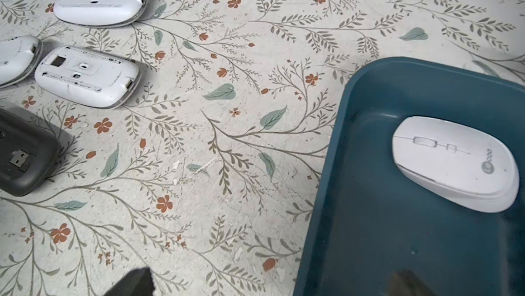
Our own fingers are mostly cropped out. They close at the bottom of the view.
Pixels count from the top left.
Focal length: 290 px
The distance from the fingertips to the white mouse seen at [447, 156] is 19.5 cm.
